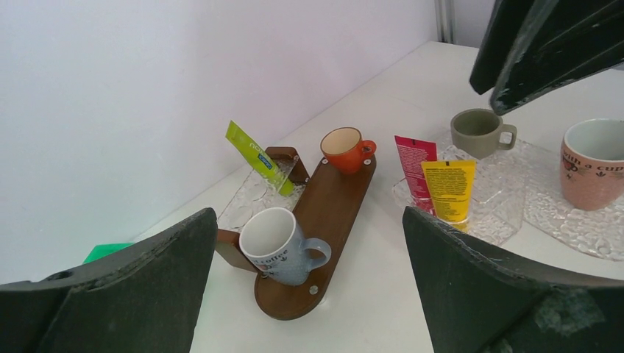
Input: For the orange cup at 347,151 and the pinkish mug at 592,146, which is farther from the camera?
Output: orange cup
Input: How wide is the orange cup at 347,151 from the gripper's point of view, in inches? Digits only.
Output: 2.9
